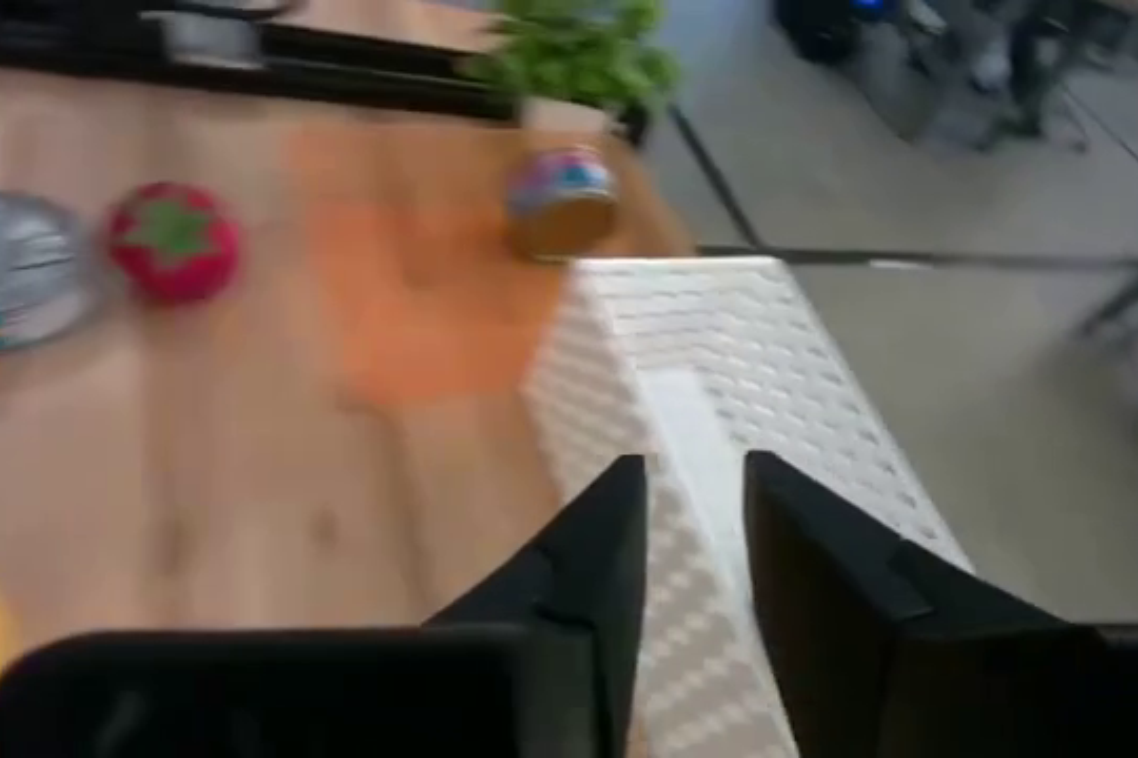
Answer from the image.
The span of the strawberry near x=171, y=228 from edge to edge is 58 millimeters.
